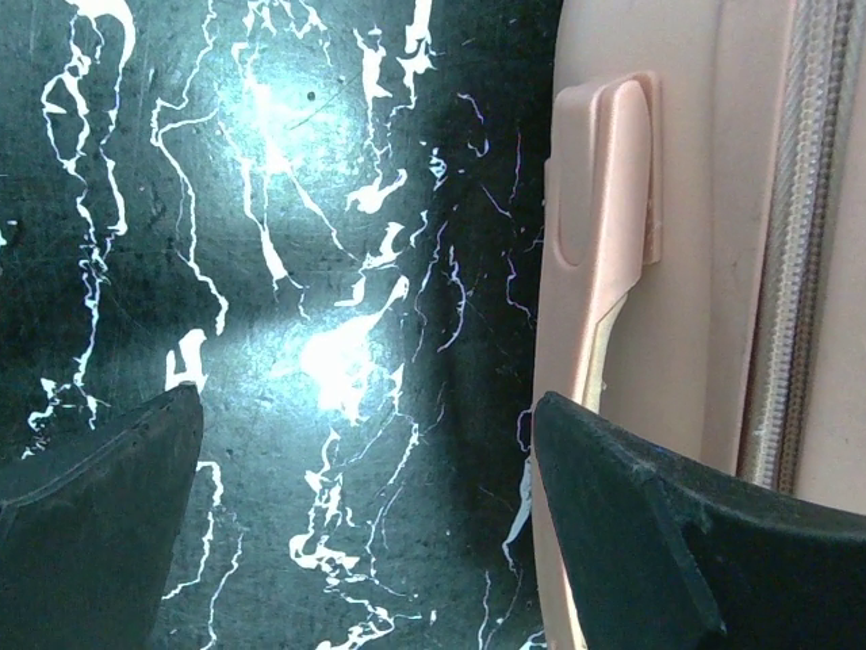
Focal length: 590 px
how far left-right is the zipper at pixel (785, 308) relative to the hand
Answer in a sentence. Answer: The arm's lateral step to align the jaws with the zipper at pixel (785, 308) is 7.9 cm to the right.
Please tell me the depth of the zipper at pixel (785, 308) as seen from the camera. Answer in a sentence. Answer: Measured from the camera, the zipper at pixel (785, 308) is 10.8 cm away.
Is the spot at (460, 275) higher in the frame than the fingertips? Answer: Yes.
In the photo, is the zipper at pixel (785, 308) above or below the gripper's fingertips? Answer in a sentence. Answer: In the photo, the zipper at pixel (785, 308) is above the gripper's fingertips.
